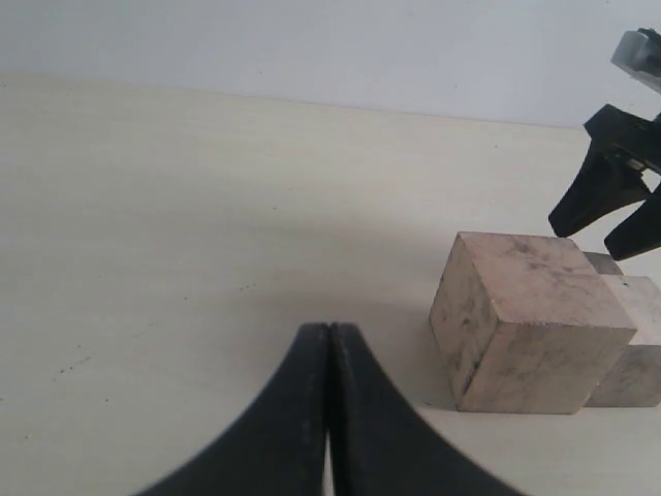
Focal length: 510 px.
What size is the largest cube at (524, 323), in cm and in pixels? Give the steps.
True span ≈ 12.9 cm
Endpoints: (429, 320), (635, 327)
Span in pixels = sqrt((635 - 429)^2 + (327 - 320)^2) = 206 px
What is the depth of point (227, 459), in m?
0.07
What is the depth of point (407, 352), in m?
0.35
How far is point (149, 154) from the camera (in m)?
0.52
